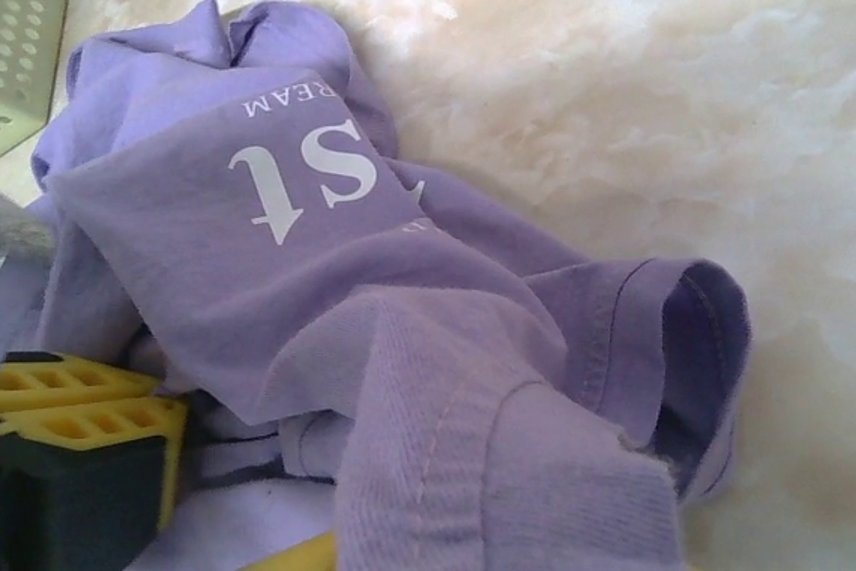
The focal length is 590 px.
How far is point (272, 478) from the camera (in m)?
0.176
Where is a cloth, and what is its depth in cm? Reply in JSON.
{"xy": [511, 401], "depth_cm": 8.0}
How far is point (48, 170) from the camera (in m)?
0.344
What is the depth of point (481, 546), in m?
0.066
